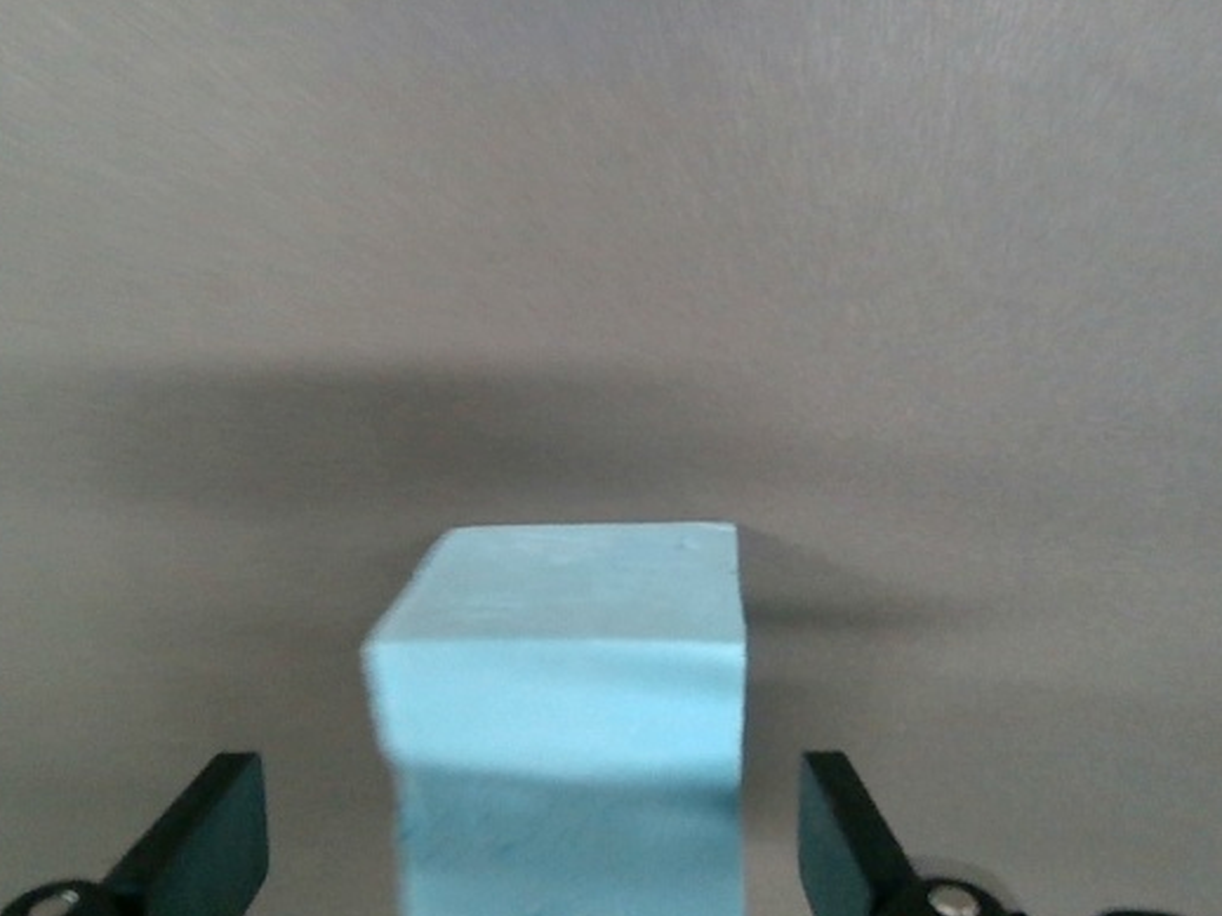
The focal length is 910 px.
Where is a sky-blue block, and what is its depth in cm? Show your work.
Position in the image: (554, 669)
Edges: (380, 741), (740, 741)
Size in the image = 740 - 380 = 360 px
Physical size ≈ 5.6 cm
Distance = focal length × physical size / size in the image = 910 × 5.6 / 360 = 14.2 cm
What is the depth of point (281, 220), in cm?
19.3
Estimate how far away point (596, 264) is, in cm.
18.9
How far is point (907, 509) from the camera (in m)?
0.195
